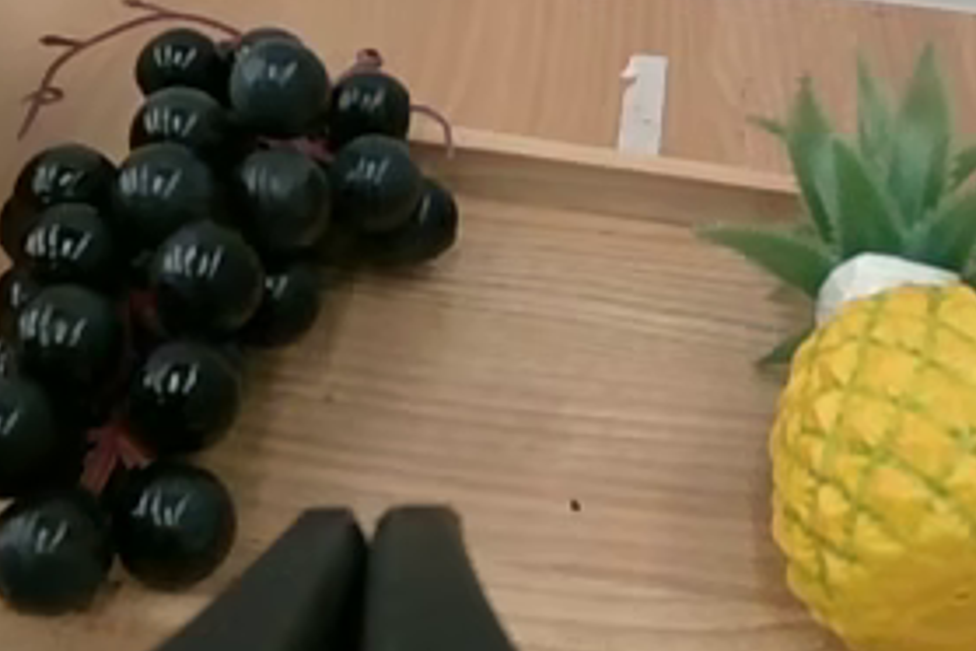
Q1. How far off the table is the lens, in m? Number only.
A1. 0.219

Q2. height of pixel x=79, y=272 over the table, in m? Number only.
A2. 0.055

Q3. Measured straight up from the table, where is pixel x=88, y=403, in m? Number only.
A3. 0.045

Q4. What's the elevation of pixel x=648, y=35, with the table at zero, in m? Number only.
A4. 0.000

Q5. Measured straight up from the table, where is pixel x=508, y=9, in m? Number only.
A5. 0.000

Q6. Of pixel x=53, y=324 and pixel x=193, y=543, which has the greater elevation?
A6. pixel x=53, y=324

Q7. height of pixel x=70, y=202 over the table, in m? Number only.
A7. 0.057

